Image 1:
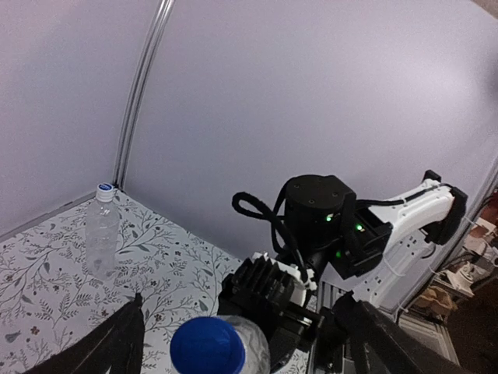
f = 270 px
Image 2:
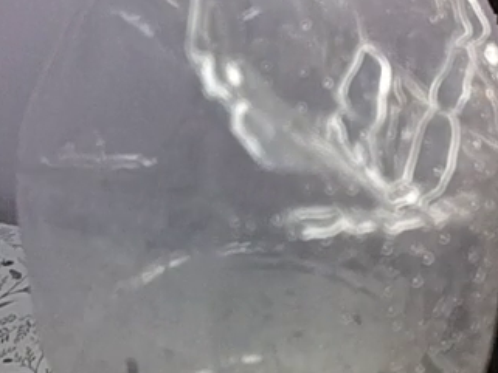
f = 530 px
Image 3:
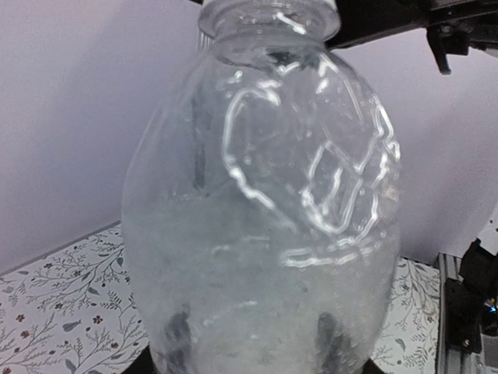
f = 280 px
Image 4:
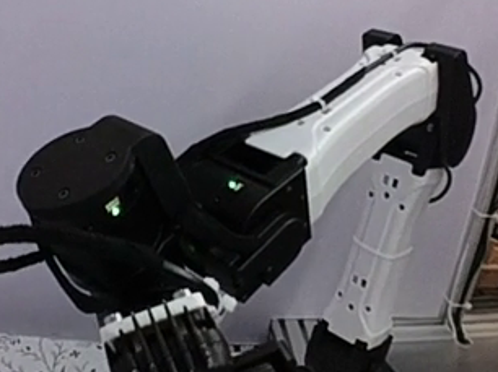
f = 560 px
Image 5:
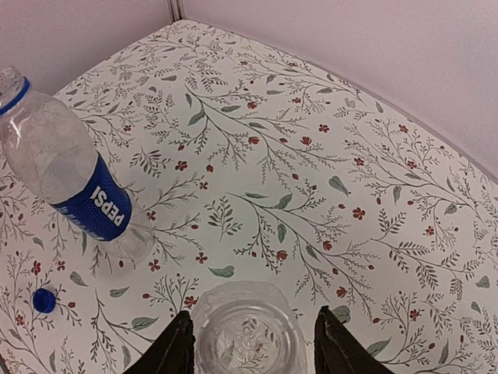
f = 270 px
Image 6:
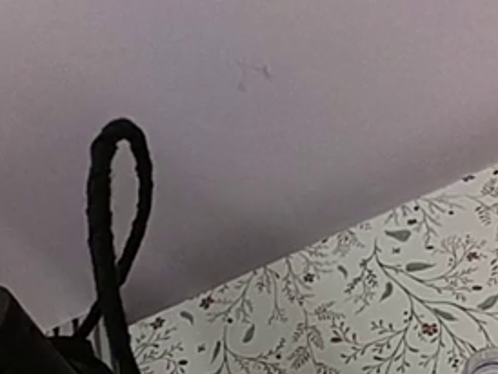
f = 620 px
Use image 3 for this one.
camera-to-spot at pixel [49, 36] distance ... 40.1 centimetres
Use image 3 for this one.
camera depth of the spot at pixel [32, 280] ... 41.0 centimetres
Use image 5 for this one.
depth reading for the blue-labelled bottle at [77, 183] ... 15.5 centimetres
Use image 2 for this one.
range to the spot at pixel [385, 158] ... 5.7 centimetres
